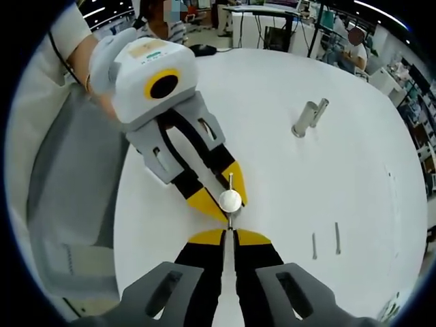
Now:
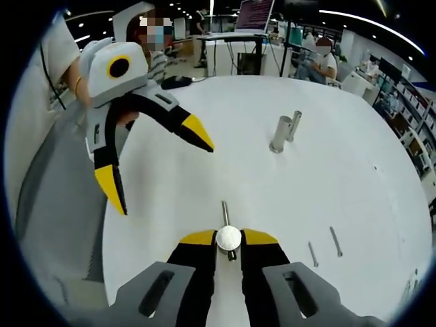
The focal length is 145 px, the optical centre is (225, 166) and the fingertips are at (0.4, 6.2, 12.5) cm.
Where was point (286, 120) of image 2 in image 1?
[312, 107]
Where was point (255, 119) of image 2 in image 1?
[280, 98]
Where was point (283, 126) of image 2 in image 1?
[308, 112]
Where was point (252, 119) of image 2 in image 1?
[277, 98]
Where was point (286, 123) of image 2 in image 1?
[312, 110]
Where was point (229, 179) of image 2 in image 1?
[246, 158]
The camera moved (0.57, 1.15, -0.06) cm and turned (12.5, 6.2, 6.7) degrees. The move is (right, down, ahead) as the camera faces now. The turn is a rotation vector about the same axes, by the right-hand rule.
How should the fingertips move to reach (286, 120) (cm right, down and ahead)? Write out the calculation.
In image 1: (312, 107)
Lens distortion: too large to triangulate
Depth by eye ≈ 19.0 cm
Right of the camera ≈ 8.9 cm
Down from the camera ≈ -6.6 cm
From the fingertips = (right, down, depth) − fingertips = (8.9, -6.6, 19.0) − (0.4, 6.2, 12.5) = (8.5, -12.8, 6.5) cm
Is that point where the fingertips would close? no
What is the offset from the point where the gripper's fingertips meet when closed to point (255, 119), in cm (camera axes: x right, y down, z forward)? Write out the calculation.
In image 1: (280, 98)
Lens distortion: too large to triangulate
Depth by eye ≈ 29.2 cm
Right of the camera ≈ 6.3 cm
Down from the camera ≈ -9.9 cm
From the fingertips = (right, down, depth) − fingertips = (6.3, -9.9, 29.2) − (0.4, 6.2, 12.5) = (5.9, -16.1, 16.7) cm
Is that point where the fingertips would close? no
